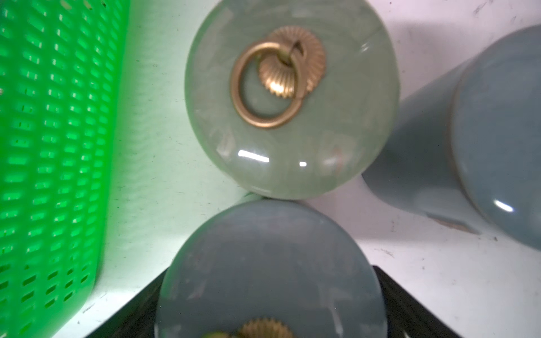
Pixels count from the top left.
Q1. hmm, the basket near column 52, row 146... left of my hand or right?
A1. Left

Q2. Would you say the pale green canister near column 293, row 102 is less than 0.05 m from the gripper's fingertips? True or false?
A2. False

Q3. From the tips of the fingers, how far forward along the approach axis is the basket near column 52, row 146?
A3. 35 mm

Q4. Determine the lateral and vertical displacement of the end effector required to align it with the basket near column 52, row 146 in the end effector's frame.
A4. 122 mm to the left, 50 mm up

